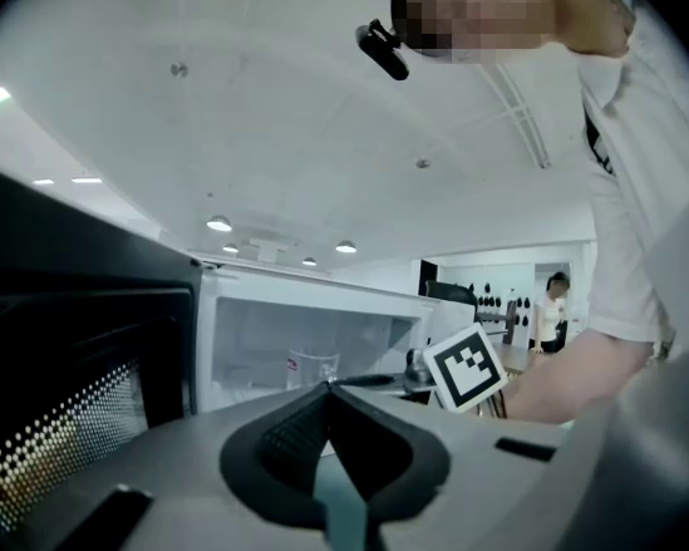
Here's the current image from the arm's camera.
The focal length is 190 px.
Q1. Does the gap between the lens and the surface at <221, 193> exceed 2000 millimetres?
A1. Yep

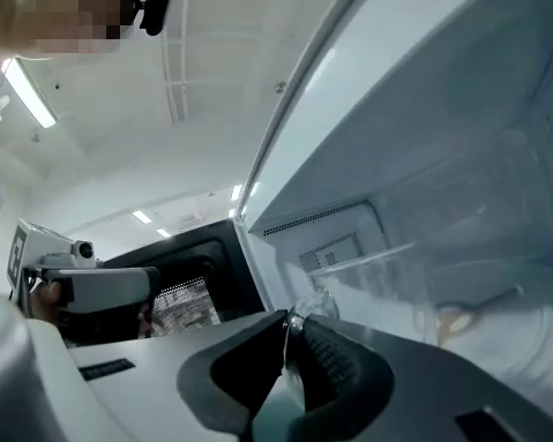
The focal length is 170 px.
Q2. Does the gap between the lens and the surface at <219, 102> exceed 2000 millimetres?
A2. Yep

